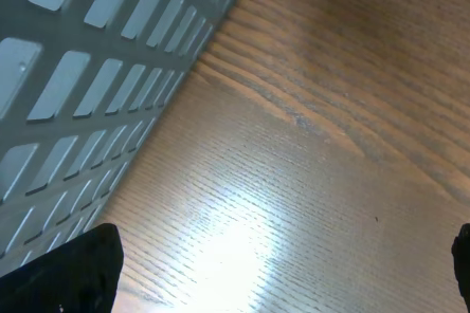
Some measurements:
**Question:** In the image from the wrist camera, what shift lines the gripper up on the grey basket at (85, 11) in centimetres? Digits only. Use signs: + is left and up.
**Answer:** +6.0, +5.7

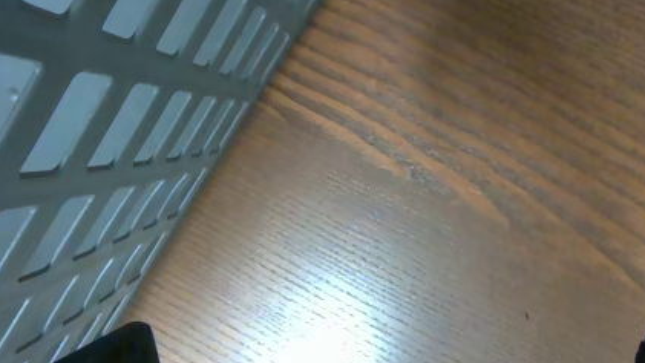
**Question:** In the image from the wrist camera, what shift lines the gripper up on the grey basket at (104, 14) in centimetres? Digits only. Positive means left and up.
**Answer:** +5.9, +5.7

